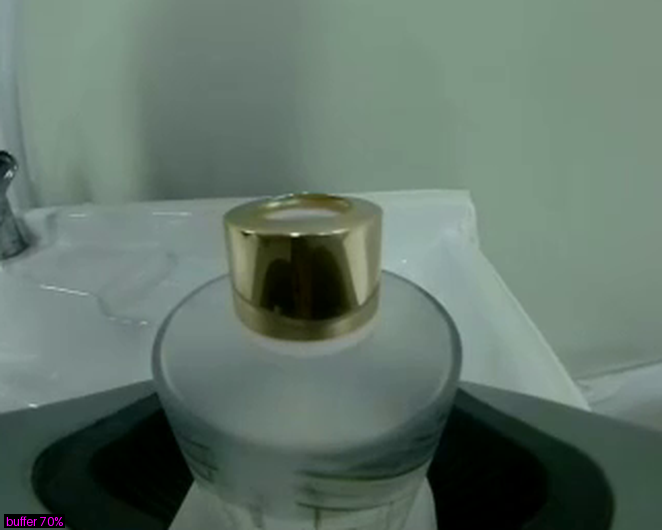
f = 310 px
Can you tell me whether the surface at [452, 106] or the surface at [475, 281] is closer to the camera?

the surface at [475, 281]

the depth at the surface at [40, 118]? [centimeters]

approximately 39.4 cm

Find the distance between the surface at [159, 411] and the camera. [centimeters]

approximately 6.2 cm

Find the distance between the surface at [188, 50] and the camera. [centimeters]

approximately 33.3 cm

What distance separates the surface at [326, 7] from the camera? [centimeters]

approximately 29.8 cm

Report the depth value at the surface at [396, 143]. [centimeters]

approximately 36.1 cm

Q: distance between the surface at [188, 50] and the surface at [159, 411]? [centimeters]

approximately 44.4 cm

